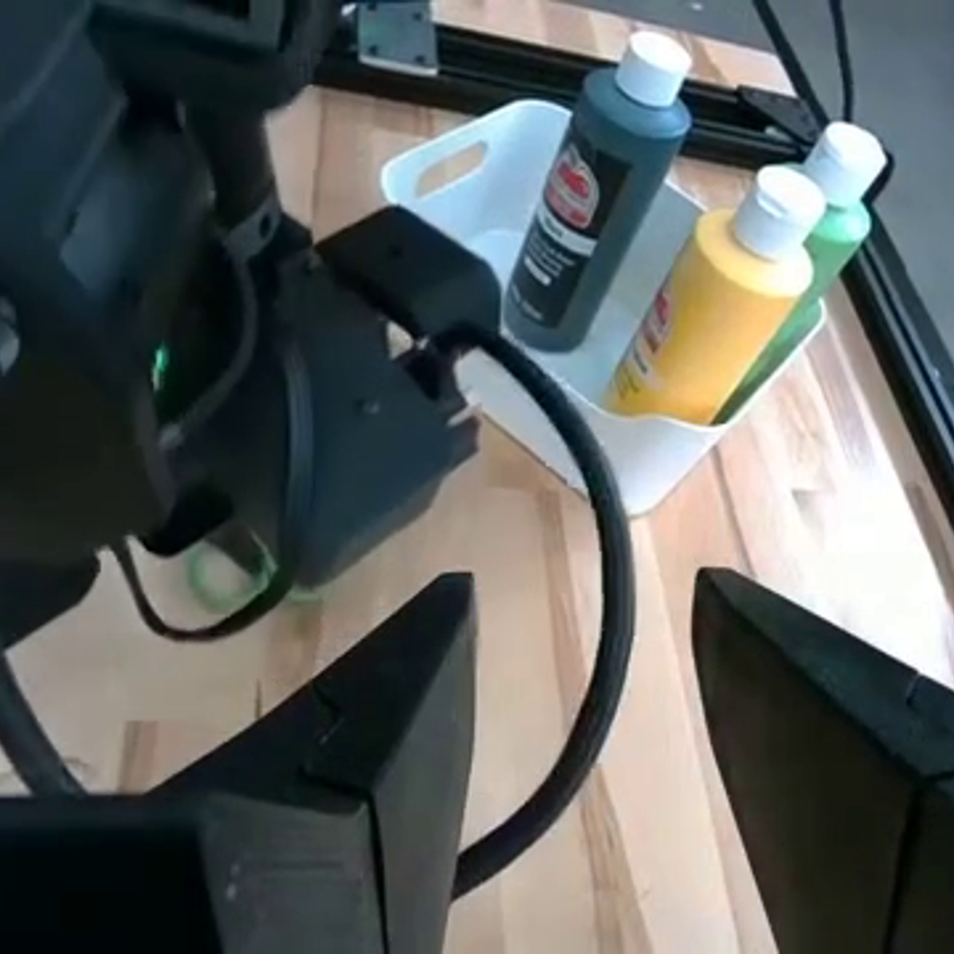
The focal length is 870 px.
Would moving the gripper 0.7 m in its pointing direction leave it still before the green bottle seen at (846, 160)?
Nope.
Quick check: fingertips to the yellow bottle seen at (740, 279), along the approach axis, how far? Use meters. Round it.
Around 0.22 m.
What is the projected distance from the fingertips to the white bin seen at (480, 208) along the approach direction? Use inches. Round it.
Around 16 in.
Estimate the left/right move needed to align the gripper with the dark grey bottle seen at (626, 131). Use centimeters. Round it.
3 cm right.
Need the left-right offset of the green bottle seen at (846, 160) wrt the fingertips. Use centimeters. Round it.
12 cm right.
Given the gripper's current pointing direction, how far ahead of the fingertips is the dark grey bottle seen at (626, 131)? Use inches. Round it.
Around 11 in.
